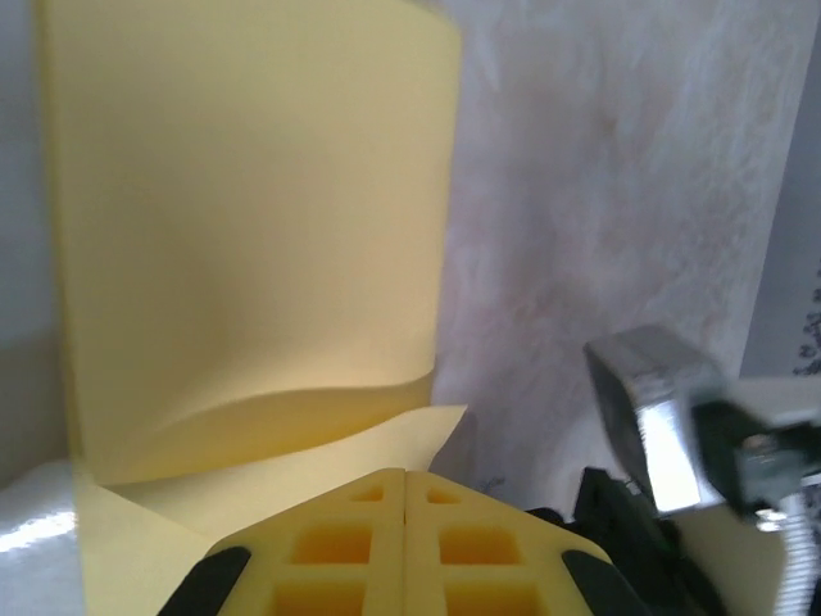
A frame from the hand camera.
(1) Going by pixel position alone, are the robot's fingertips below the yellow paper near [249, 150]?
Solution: yes
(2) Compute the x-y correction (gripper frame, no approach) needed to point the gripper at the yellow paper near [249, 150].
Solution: left 3.2 cm; up 5.6 cm
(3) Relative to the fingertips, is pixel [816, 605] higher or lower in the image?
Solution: lower
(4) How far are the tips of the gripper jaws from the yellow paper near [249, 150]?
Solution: 7.5 cm
